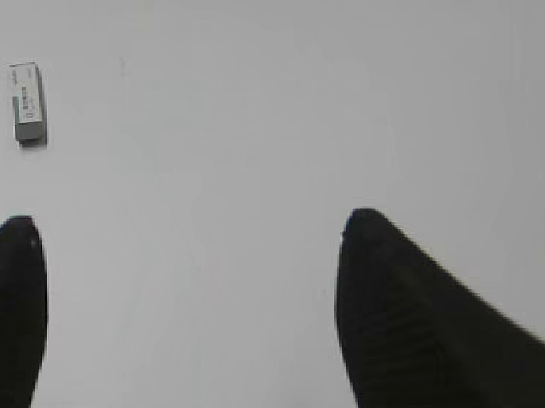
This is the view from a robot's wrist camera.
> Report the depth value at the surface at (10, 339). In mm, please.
99
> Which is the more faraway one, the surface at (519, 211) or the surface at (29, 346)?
surface at (519, 211)
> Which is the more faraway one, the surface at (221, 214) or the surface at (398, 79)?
surface at (398, 79)
